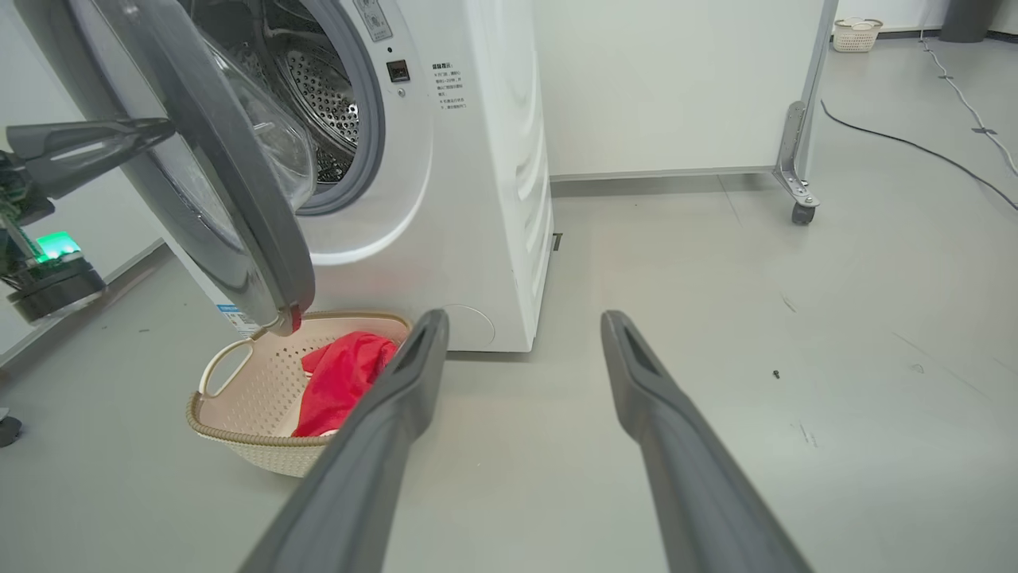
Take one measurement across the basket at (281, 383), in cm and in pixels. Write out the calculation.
Actual size: about 23.8 cm
Edges: (233, 450), (335, 311)
Apparent size = sqrt((335 - 233)^2 + (450 - 311)^2) = 172 px
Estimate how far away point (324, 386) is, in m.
0.561
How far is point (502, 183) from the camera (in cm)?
46.4
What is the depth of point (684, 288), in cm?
75.0
